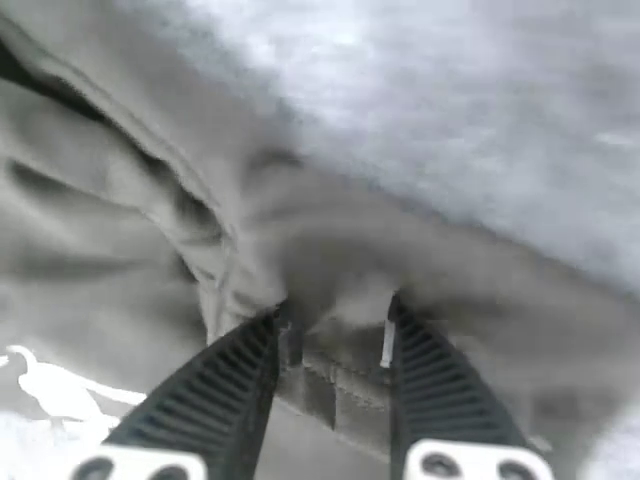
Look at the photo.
Q1. Can you tell how far the surface at 207,15 is from the camera? Use a full sentence.
A1. From the lens, the surface at 207,15 is about 4.3 in away.

Q2. Estimate how far from the lens the surface at 230,159 is. Use a full sentence.
A2. Judging by eye, the surface at 230,159 is 4.6 in from the camera.

Q3. Tell me the distance between the surface at 582,287 and the surface at 230,396. Use a full sentence.
A3. The distance of the surface at 582,287 from the surface at 230,396 is about 4.0 in.

Q4. Which has more distance from the camera: the surface at 230,396 or the surface at 296,182? Use a full sentence.
A4. Of the surface at 296,182 and the surface at 230,396, the one farther from the camera is the surface at 296,182.

Q5. Based on this photo, what's the distance between the surface at 248,77 and the surface at 265,336? Use a full sentence.
A5. The surface at 248,77 and the surface at 265,336 are 2.6 in apart.

